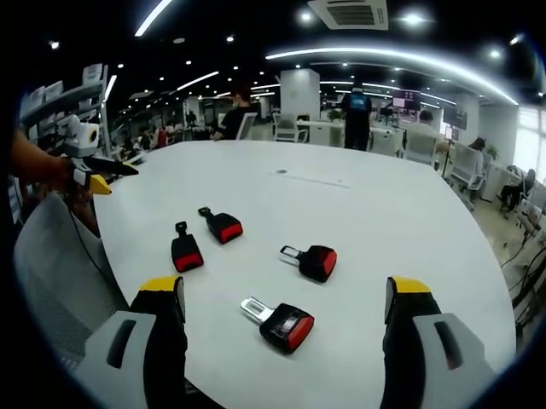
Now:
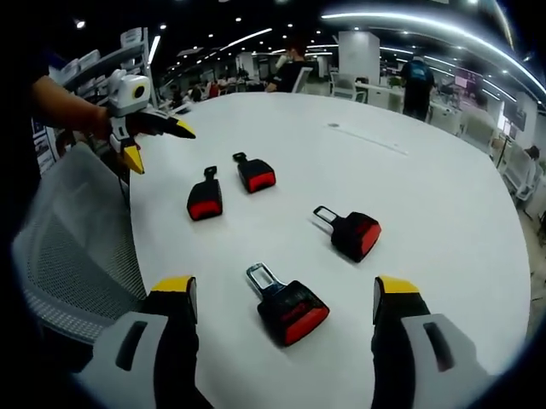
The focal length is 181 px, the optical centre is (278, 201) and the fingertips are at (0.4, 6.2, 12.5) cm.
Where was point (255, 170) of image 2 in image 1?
[223, 223]
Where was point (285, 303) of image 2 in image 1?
[279, 320]
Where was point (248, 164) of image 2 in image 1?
[216, 218]
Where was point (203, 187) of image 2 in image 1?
[181, 242]
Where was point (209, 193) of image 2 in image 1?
[188, 247]
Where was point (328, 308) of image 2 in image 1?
[312, 317]
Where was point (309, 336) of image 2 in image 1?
[304, 341]
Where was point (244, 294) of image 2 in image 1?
[243, 323]
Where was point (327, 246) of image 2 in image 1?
[296, 275]
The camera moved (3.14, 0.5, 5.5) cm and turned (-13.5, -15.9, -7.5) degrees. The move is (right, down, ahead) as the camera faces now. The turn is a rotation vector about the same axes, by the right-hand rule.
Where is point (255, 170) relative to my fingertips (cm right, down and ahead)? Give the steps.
Same point in image 1: (223, 223)
Lens distortion: small
With the camera's turn undone = (223, 223) rotated by (13.5, 15.9, 7.5) degrees = (275, 176)
Parallax in x = 275 - 255 = 20 px
Pixels from centre = 275 - 278 = -3 px
Depth = (focal length · move right - pixels from centre · move ahead) / parallax = (181 · 3.14 - (-3) · 5.5) / 20 = (568.34 - (-16.5)) / 20 = 584.84 / 20 = 29.2 cm
Right of the camera = (x - centre x) · depth / focal length = (255 - 278) · 29.2 / 181 = -3.7 cm
Down from the camera = (y - centre y) · depth / focal length = (170 - 201) · 29.2 / 181 = -5.0 cm
Offset = (right, down, depth) - fingertips = (-3.7, -5.0, 29.2) - (0.4, 6.2, 12.5) = (-4.1, -11.2, 16.7) cm
Between the fingers? no
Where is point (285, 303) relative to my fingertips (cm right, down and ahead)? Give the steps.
Same point in image 1: (279, 320)
Lens distortion: too large to triangulate
Estimated depth ≈ 13.7 cm
Right of the camera ≈ 0.6 cm
Down from the camera ≈ 8.8 cm
Offset = (right, down, depth) - fingertips = (0.6, 8.8, 13.7) - (0.4, 6.2, 12.5) = (0.2, 2.6, 1.2) cm
Between the fingers? no
